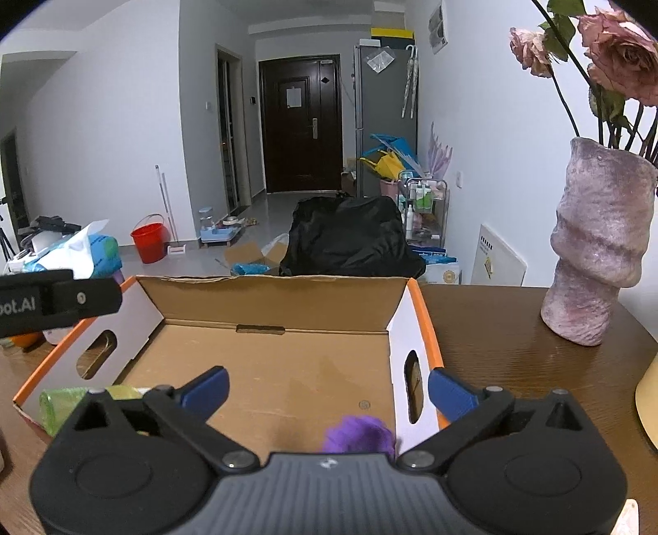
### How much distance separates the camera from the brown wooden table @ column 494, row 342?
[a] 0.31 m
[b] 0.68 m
[a]

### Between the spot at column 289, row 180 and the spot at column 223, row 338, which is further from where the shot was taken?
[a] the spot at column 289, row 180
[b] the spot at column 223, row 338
[a]

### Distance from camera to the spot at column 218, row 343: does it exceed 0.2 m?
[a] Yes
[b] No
[a]

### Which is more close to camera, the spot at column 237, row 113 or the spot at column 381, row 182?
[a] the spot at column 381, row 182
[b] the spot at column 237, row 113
[a]

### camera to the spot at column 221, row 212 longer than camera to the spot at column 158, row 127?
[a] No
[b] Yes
[b]

